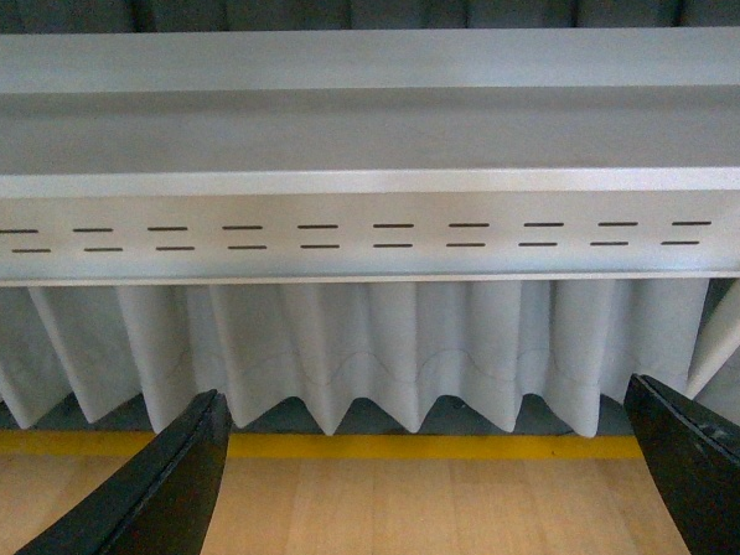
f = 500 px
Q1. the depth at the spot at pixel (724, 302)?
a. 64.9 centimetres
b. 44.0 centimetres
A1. a

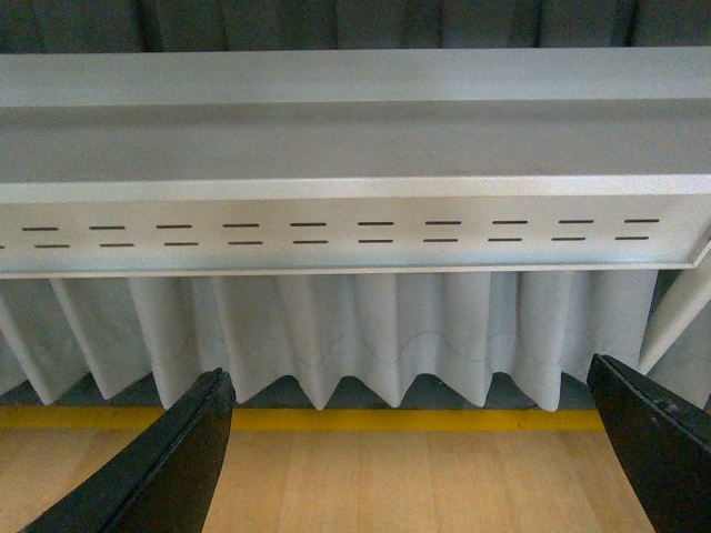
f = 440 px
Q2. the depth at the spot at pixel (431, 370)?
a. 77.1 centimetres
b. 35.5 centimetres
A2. a

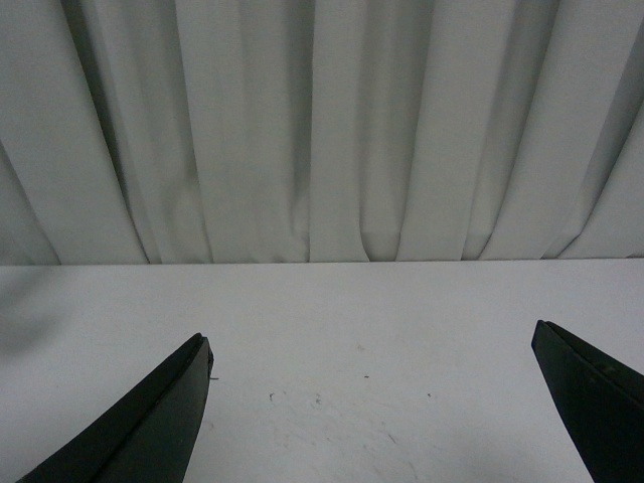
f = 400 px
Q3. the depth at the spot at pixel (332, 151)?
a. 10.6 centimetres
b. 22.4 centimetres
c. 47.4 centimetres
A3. c

